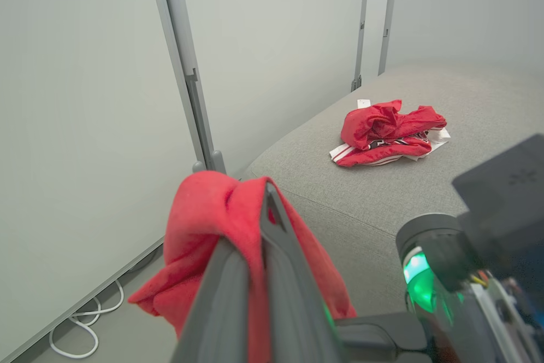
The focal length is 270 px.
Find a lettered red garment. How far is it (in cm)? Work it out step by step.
Location: (384, 133)
Opposite edges: (344, 142), (444, 119)
Apparent size = sqrt((444 - 344)**2 + (142 - 119)**2) = 103 px
True size ~ 18.2 cm
Depth = focal length * true size / apparent size = 270 * 18.2 / 103 = 47.7 cm
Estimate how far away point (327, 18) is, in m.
1.10
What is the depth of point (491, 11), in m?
0.97
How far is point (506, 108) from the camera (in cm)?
62.9
